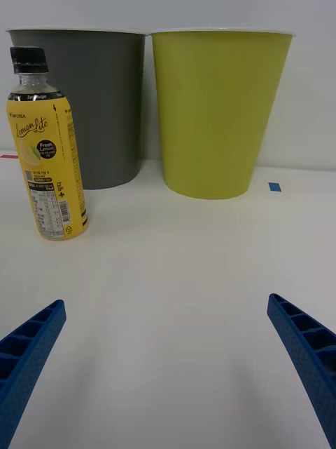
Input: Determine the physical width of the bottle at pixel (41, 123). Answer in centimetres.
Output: Close to 6.0 centimetres.
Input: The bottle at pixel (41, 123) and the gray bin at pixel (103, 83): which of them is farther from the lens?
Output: Probably the gray bin.
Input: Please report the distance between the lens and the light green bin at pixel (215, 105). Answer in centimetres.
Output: 36.8 centimetres from the camera.
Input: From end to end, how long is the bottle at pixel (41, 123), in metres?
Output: Around 0.203 metres long.
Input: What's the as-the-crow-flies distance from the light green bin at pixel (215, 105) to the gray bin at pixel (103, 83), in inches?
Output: My estimate is 6.3 inches.
